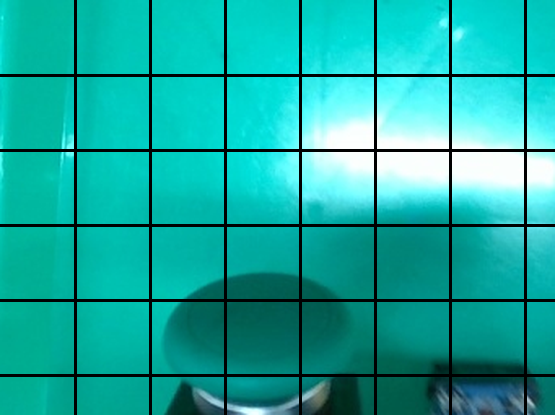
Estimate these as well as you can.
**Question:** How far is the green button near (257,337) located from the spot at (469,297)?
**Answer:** They're about 4.6 inches apart.

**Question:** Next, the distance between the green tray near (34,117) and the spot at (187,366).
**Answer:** About 6.2 inches.

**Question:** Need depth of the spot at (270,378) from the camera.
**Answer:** It's roughly 4.8 inches from the lens.

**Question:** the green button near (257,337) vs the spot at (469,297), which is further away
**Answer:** The spot at (469,297), I'd say.

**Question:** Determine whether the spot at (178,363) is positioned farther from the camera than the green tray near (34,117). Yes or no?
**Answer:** No.

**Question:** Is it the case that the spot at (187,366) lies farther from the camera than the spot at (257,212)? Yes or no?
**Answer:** No.

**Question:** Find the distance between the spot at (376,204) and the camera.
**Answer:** Depth: 9.1 inches.

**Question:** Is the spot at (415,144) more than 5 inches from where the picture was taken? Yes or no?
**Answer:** Yes.

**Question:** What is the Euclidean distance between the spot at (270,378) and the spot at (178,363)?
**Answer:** approx 0.8 inches

